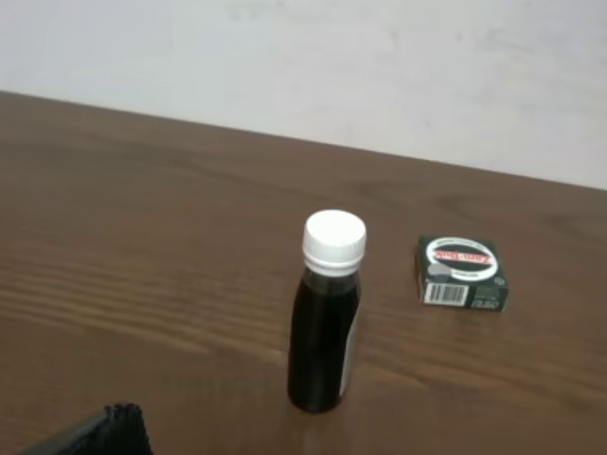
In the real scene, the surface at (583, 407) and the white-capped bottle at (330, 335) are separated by 174 millimetres, point to point.
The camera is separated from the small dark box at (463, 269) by 372 millimetres.
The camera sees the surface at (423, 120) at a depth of 577 millimetres.
